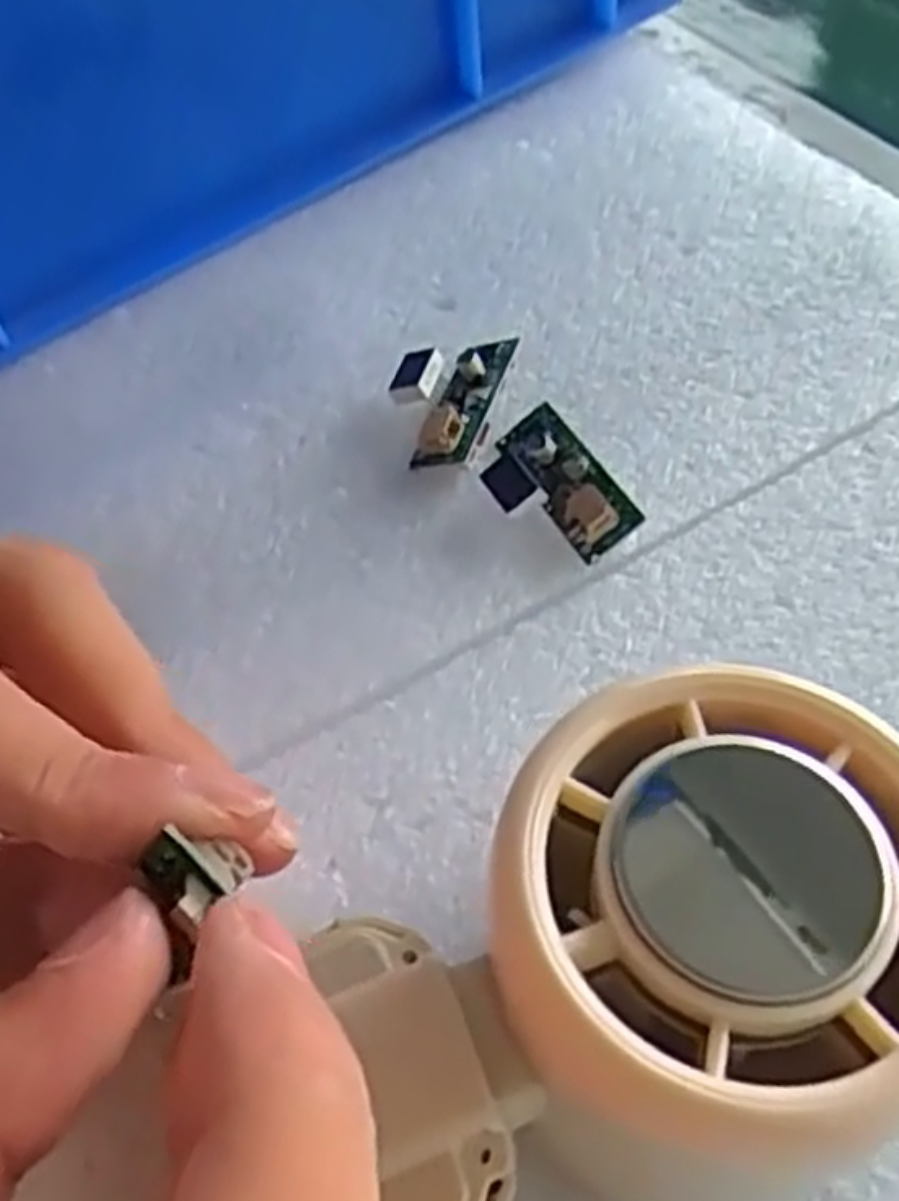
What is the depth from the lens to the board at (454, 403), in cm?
25.1
